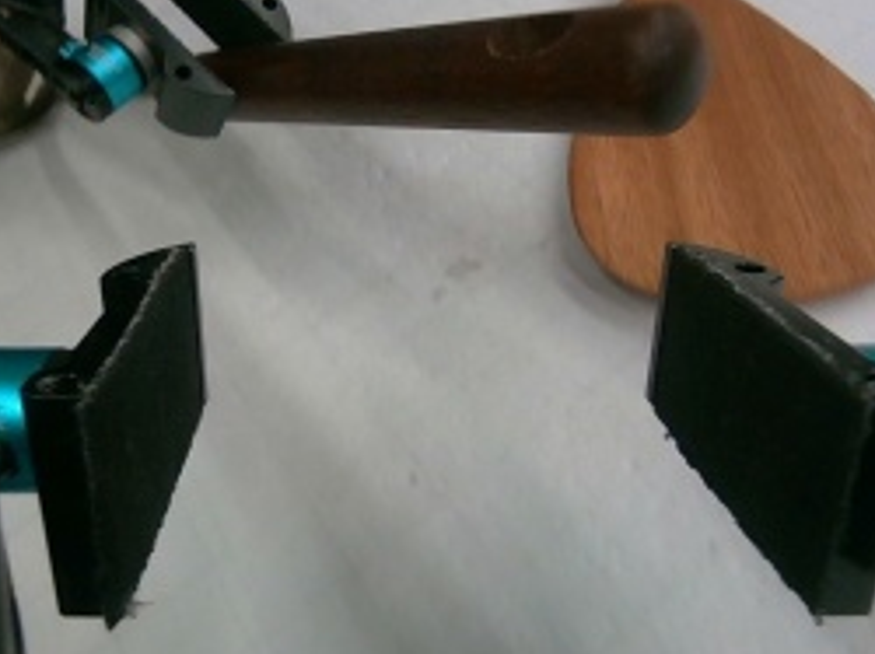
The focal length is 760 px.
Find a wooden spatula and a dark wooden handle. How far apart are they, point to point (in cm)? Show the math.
Wooden spatula: pixel (785, 180), depth: about 17.3 cm
Dark wooden handle: pixel (593, 71), depth: about 10.6 cm
Difference across the image: about 6.6 cm
Depth difference = 17.3 - 10.6 = 6.7 cm
Total distance = sqrt(difference across the image^2 + depth difference^2) = sqrt(6.6^2 + 6.7^2) = 9.4 cm
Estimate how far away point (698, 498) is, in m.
0.142
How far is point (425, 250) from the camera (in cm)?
20.2
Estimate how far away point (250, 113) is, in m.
0.175
